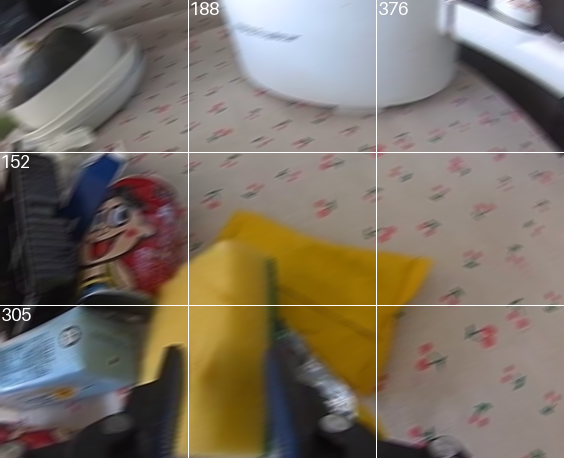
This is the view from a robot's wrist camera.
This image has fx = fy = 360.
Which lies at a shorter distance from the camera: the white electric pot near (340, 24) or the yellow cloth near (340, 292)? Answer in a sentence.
Between the white electric pot near (340, 24) and the yellow cloth near (340, 292), the one more in the foreground is the yellow cloth.
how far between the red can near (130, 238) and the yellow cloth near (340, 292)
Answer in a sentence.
The 3D distance between the red can near (130, 238) and the yellow cloth near (340, 292) comes to 11.5 centimeters.
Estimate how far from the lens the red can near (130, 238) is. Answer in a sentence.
From the viewpoint of this photo, the red can near (130, 238) is 18.2 centimeters away.
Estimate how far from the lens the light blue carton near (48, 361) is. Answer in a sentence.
From where the picture was taken, the light blue carton near (48, 361) is about 14.3 centimeters away.
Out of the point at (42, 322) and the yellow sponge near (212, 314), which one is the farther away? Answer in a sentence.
Out of the point at (42, 322) and the yellow sponge near (212, 314), the one further from the camera is the point at (42, 322).
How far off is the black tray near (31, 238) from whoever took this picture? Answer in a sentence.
The camera's distance to the black tray near (31, 238) comes out to 15.7 centimeters.
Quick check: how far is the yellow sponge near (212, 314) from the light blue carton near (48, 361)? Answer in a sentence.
A straight line from the yellow sponge near (212, 314) to the light blue carton near (48, 361) would be 9.5 centimeters long.
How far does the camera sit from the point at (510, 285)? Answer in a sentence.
From the look of it, the point at (510, 285) is 18.2 centimeters from the camera.
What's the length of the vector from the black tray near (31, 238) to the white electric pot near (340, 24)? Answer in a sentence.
The distance separating the black tray near (31, 238) and the white electric pot near (340, 24) is roughly 23.3 centimeters.
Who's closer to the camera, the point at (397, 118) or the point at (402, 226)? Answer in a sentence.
Of the point at (397, 118) and the point at (402, 226), the shallower in depth is the point at (402, 226).
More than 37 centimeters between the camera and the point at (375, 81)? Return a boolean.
false
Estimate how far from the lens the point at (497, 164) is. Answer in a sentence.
Along the camera's viewing axis, the point at (497, 164) is 23.6 centimeters out.
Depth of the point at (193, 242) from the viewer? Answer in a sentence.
The camera is separated from the point at (193, 242) by 23.3 centimeters.
